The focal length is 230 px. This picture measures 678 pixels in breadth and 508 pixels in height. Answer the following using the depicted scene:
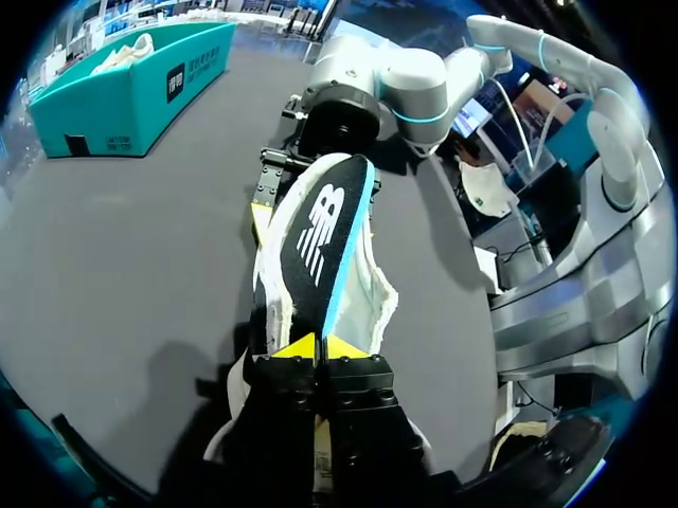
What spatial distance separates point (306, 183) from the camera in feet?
0.538

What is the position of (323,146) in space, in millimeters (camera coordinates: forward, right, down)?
(204, -7, -105)

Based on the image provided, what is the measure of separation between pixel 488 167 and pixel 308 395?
7.401ft

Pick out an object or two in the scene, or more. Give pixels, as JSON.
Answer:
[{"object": "insole", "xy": [319, 238]}]

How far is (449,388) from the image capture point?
0.239 metres

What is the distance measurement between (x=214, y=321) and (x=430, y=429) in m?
0.289

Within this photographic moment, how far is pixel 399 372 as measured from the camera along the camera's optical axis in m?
0.227

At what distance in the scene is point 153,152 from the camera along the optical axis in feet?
0.715

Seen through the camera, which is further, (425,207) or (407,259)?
(425,207)

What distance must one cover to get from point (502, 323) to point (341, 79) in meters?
0.768

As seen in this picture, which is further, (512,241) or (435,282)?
(512,241)

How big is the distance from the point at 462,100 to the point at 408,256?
0.309 m

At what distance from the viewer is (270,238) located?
156 millimetres

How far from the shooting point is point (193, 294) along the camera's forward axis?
0.181 metres

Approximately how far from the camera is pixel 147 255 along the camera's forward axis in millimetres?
173

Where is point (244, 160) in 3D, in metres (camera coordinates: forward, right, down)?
(0.274, -0.120, -0.128)

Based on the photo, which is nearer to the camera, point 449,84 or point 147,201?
point 147,201

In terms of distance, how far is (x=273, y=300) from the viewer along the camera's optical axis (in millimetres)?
130
